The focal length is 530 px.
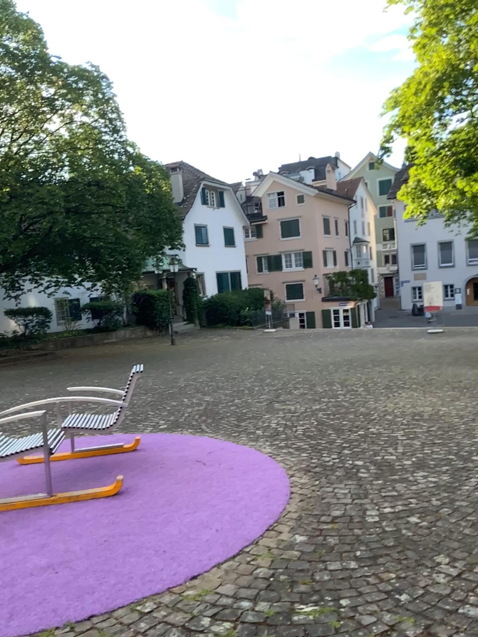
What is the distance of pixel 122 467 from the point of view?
4668mm

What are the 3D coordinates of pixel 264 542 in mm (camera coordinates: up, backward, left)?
(-1345, -3078, -151)

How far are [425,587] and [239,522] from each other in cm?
127

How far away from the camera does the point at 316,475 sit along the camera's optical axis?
4250 millimetres

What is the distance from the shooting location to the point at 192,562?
2840 mm

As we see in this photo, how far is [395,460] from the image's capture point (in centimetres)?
441

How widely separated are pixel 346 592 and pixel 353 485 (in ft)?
5.02

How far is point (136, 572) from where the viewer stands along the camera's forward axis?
277 centimetres

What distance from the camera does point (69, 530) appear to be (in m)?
3.39

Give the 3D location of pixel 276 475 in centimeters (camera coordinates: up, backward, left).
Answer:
(-132, -427, -31)

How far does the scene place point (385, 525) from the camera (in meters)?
3.16

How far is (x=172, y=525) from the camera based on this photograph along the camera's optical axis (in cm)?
339

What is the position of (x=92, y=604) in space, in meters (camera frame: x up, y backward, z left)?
(-1.36, -2.46, 0.68)

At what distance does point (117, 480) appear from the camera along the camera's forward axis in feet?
14.1
